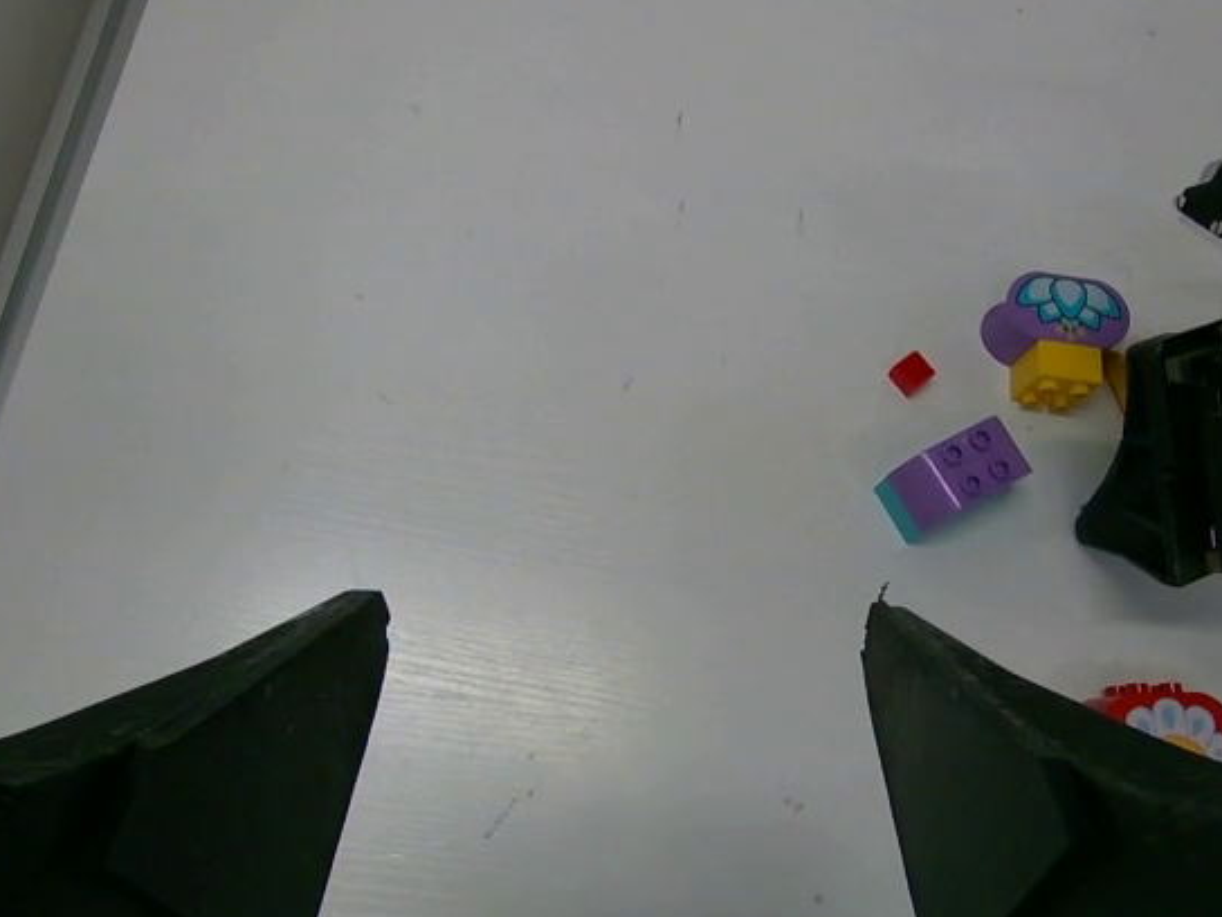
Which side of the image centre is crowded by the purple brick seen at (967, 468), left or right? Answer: Right
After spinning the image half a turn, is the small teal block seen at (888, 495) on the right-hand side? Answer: No
